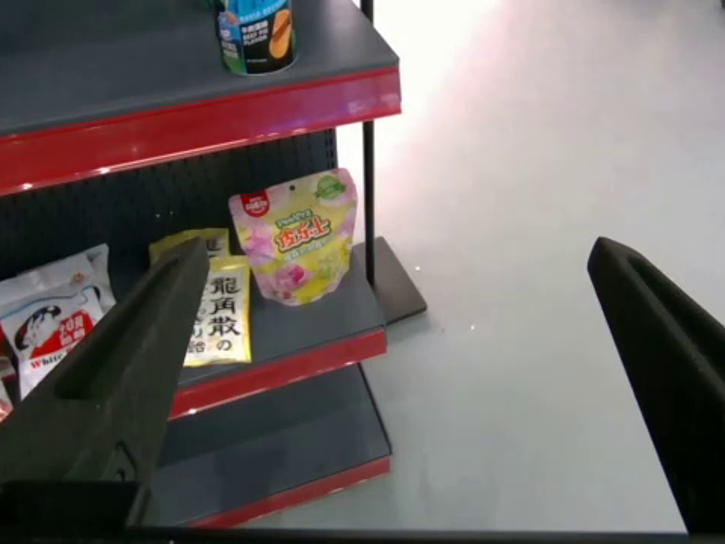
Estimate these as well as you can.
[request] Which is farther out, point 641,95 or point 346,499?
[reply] Point 641,95
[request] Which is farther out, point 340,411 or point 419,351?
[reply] Point 419,351
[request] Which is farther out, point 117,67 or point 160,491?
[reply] Point 160,491
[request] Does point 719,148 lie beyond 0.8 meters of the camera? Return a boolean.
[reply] True
